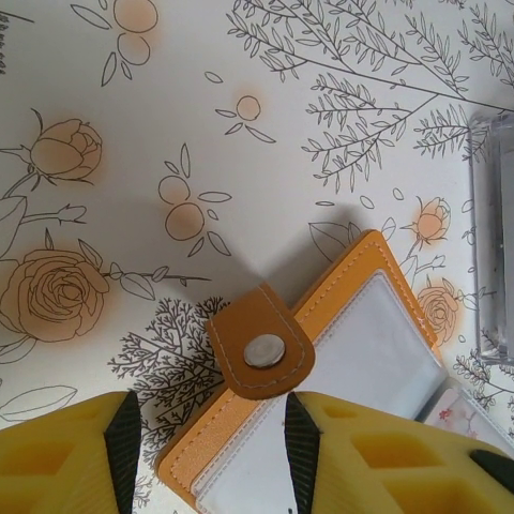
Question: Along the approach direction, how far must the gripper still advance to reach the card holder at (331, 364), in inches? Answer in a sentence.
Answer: The fingertips would draw level with the card holder at (331, 364) after a forward move of 1.5 inches.

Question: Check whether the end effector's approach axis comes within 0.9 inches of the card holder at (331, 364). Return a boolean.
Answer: false

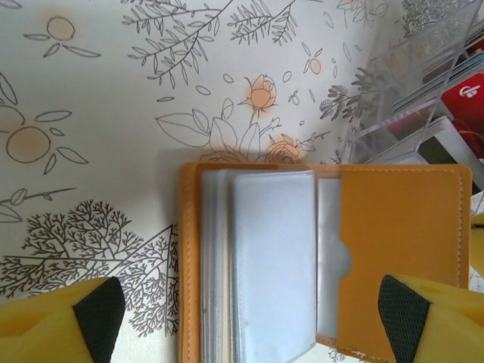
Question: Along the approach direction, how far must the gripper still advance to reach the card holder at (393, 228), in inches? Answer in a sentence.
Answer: The fingertips would draw level with the card holder at (393, 228) after a forward move of 2.2 inches.

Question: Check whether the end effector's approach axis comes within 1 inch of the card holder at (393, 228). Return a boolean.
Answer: false

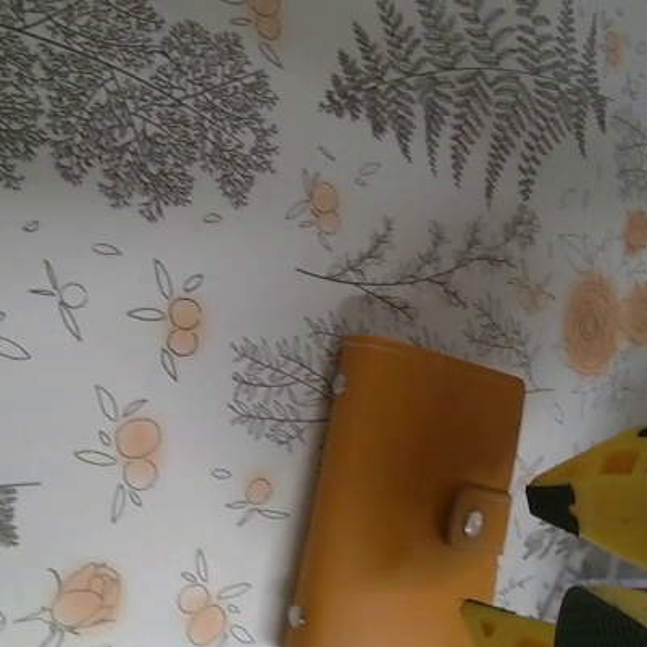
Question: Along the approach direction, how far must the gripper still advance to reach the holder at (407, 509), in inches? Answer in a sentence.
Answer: The fingertips would draw level with the holder at (407, 509) after a forward move of 3.6 inches.

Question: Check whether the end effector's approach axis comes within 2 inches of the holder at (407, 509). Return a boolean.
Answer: false

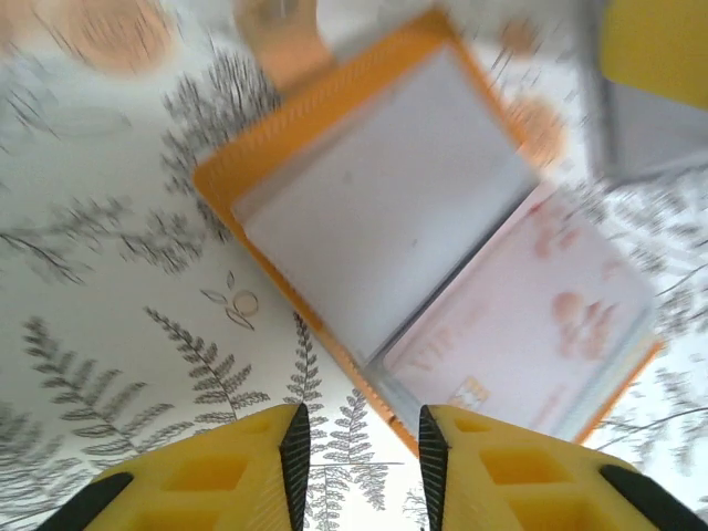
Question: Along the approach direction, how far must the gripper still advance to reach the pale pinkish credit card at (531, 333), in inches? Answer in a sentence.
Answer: The fingertips would draw level with the pale pinkish credit card at (531, 333) after a forward move of 1.8 inches.

